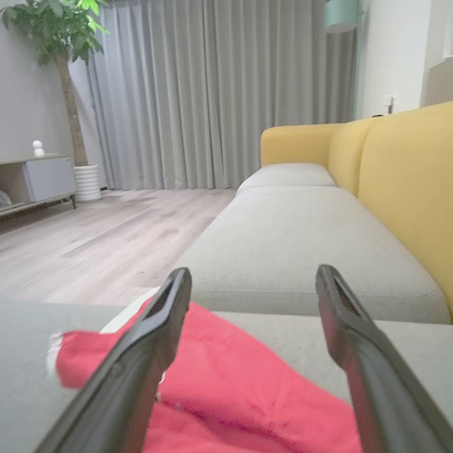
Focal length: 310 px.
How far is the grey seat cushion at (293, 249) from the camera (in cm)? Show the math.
True size ≈ 50.4 cm
Edge pixels: (192, 244), (413, 256)
Size in pixels = √((413 - 192)² + (256 - 244)²) = 221 px
Depth = focal length · true size / size in pixels = 310 · 50.4 / 221 = 70.7 cm
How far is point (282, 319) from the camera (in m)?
0.404
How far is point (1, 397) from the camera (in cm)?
28.0
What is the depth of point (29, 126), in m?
2.750
